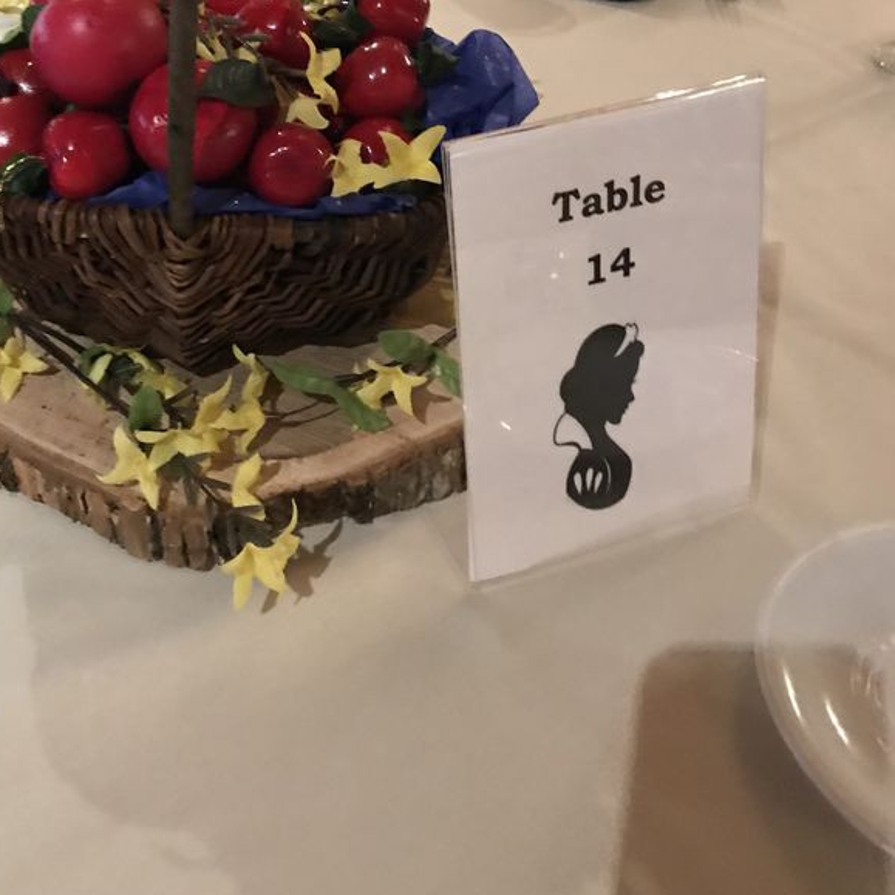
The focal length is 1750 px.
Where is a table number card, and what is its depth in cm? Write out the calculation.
Position in the image: (605, 320)
Edge pixels: (554, 557), (651, 102)
Span in the image = √((651 − 554)² + (557 − 102)²) = 465 px
True span ≈ 20.2 cm
Depth = focal length × true span / span in the image = 1750 × 20.2 / 465 = 76.0 cm
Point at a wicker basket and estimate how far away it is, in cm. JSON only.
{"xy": [173, 245], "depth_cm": 74.7}
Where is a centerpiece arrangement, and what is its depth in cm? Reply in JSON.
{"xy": [207, 220], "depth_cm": 75.5}
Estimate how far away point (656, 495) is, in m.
0.798
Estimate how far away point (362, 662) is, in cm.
75.1
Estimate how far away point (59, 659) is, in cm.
75.2
